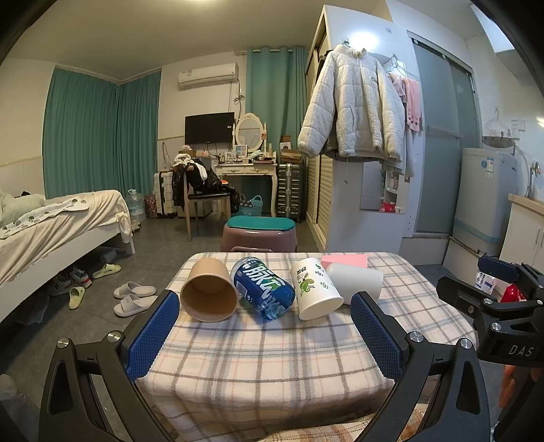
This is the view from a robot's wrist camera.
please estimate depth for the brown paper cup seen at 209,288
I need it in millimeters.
About 359 millimeters from the camera.
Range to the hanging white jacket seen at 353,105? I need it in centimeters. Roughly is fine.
That's 92 centimeters.
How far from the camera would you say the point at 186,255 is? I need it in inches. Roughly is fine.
The depth is 66 inches.
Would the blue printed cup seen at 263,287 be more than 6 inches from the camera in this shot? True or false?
true
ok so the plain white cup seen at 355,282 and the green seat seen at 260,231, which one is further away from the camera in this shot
I think the green seat.
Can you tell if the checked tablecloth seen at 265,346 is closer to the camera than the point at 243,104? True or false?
true
